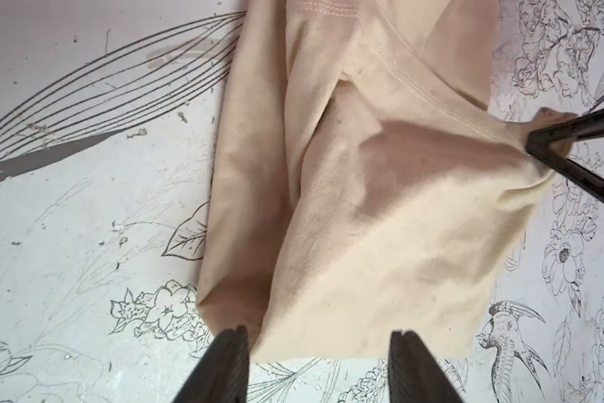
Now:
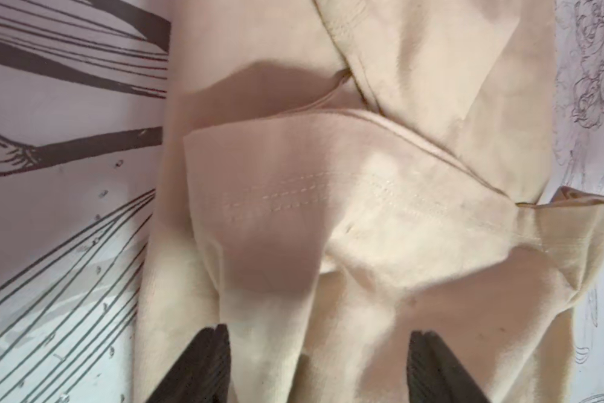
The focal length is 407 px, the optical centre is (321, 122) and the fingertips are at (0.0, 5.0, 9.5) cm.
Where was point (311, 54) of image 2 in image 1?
out of view
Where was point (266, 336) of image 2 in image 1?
[318, 74]
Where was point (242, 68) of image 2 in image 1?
out of view
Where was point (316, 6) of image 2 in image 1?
out of view
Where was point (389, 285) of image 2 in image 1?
[379, 112]
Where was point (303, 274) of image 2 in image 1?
[340, 53]
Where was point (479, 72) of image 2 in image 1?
[438, 6]
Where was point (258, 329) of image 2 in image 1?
[316, 67]
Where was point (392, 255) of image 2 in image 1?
[383, 99]
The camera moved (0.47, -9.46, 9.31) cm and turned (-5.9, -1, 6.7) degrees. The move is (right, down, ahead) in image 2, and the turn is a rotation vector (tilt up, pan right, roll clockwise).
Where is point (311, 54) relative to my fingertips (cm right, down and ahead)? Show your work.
In image 1: out of view, so can't triangulate
Depth by eye ~ 14.5 cm
Right of the camera = (x - centre x) * depth / focal length = (311 - 321) * 14.5 / 407 = -0.4 cm
Down from the camera = (y - centre y) * depth / focal length = (54 - 122) * 14.5 / 407 = -2.4 cm
From the fingertips = (right, down, depth) - fingertips = (-0.4, -2.4, 14.5) - (0.0, 5.0, 9.5) = (-0.4, -7.4, 5.0) cm
Would the fingertips close on that exact spot? no
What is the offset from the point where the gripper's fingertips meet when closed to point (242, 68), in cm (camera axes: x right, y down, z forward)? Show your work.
In image 1: out of view, so can't triangulate
Depth by eye ~ 13.4 cm
Right of the camera = (x - centre x) * depth / focal length = (242 - 321) * 13.4 / 407 = -2.6 cm
Down from the camera = (y - centre y) * depth / focal length = (68 - 122) * 13.4 / 407 = -1.8 cm
From the fingertips = (right, down, depth) - fingertips = (-2.6, -1.8, 13.4) - (0.0, 5.0, 9.5) = (-2.6, -6.8, 3.9) cm
Would the fingertips close on that exact spot? no
